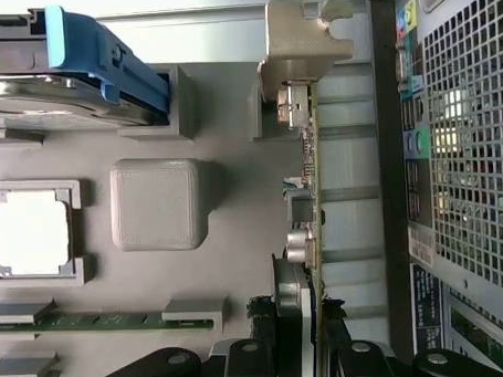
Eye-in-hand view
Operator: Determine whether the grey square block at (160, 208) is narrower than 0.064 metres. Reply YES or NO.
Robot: YES
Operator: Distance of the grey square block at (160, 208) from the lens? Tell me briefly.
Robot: About 0.134 metres from the camera.
